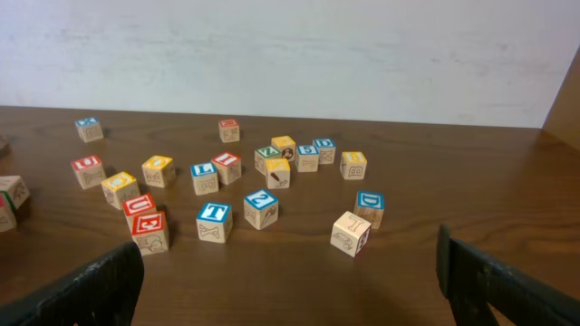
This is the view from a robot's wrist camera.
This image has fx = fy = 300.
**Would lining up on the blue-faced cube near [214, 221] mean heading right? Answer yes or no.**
no

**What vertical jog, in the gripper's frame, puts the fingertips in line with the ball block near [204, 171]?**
It's 9.8 centimeters down.

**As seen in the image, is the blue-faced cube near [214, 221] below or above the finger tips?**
The blue-faced cube near [214, 221] appears above the finger tips in the image.

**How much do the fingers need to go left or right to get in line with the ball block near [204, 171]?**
10.9 centimeters left, more or less.

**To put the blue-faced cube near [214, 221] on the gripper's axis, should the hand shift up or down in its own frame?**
Move down.

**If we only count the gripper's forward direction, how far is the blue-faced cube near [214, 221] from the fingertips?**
Roughly 17.8 centimeters.

